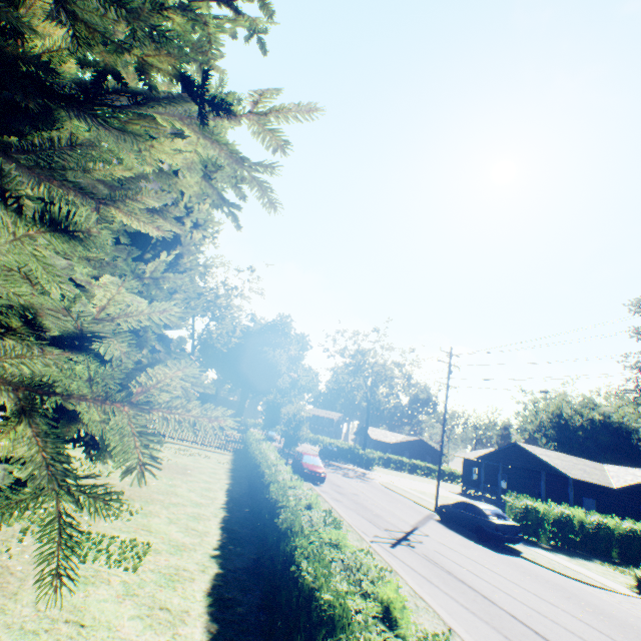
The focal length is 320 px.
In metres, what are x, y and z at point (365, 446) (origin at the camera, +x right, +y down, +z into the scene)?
(7.59, 21.40, 54.56)

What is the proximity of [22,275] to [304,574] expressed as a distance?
202 inches

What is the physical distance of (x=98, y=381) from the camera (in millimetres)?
2459

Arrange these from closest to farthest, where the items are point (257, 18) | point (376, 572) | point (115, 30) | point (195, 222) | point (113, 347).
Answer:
point (113, 347), point (257, 18), point (376, 572), point (115, 30), point (195, 222)

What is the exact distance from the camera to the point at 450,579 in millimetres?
10203

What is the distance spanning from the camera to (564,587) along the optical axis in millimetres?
12117

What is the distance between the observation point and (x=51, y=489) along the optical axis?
6.79 ft

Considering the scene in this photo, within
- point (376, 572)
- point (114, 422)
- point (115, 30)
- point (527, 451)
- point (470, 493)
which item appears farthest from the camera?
point (470, 493)

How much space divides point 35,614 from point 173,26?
7738 mm

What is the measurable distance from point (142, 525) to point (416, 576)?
8165 millimetres

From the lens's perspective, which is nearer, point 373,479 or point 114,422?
point 114,422

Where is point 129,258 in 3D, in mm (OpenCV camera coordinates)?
(-2886, -932, 4848)

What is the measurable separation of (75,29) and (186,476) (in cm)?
1698

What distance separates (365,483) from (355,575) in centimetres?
2695

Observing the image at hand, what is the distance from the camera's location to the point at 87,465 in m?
13.3

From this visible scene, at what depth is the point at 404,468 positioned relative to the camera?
57.1m

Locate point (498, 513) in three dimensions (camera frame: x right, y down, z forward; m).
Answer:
(9.61, 10.42, 17.33)

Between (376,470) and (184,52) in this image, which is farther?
(376,470)

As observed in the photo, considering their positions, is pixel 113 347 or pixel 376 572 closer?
pixel 113 347

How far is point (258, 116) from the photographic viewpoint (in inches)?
137

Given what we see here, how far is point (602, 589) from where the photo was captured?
13008 millimetres

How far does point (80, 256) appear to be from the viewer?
447cm

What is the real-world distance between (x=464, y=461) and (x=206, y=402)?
42029 millimetres
